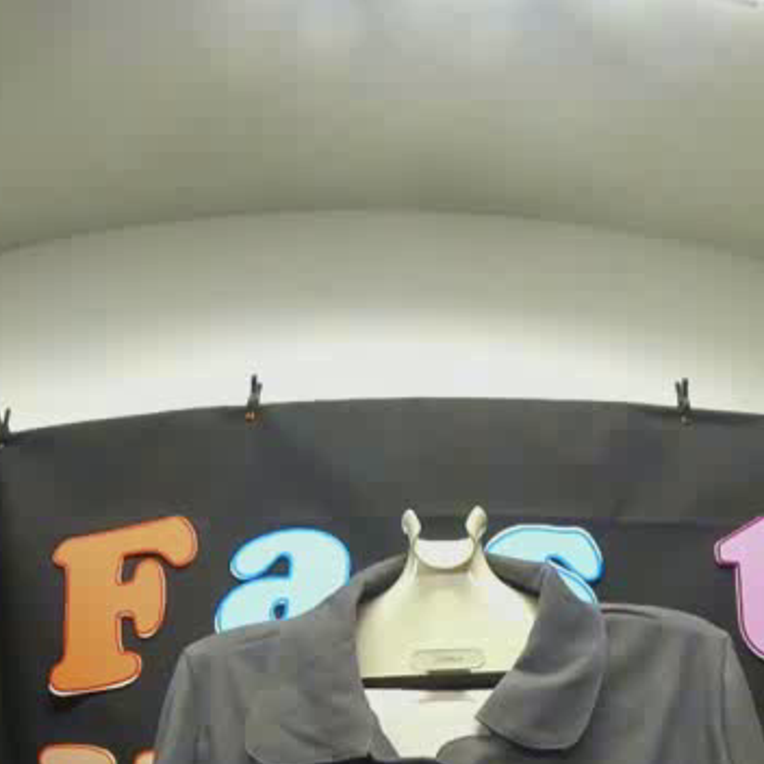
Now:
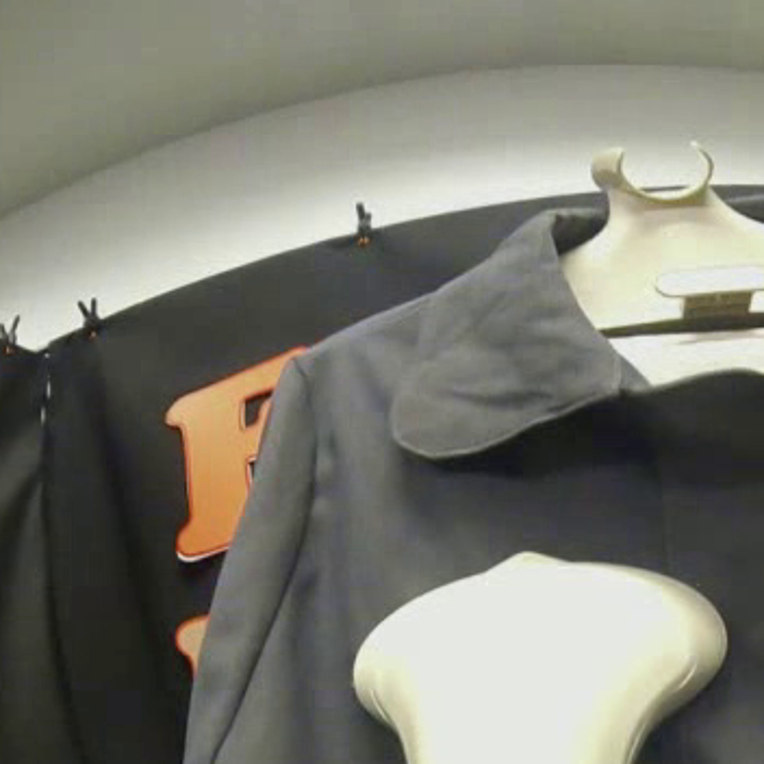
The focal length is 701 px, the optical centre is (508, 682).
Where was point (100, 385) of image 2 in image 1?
[1, 504]
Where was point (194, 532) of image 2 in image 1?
[66, 670]
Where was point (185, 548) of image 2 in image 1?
[57, 683]
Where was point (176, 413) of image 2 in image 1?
[64, 553]
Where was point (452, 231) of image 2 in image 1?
[330, 418]
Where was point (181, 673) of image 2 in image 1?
out of view
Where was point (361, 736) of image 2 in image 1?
out of view
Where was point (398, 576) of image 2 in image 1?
out of view
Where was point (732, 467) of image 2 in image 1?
out of view
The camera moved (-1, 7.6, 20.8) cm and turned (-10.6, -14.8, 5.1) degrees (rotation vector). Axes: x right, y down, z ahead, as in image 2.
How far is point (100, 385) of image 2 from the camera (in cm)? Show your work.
Match in image 1: (1, 504)
Lens distortion: too large to triangulate
Estimated depth ≈ 97.0 cm
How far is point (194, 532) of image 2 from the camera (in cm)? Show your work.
Match in image 1: (66, 670)
Lens distortion: too large to triangulate
Estimated depth ≈ 98.7 cm
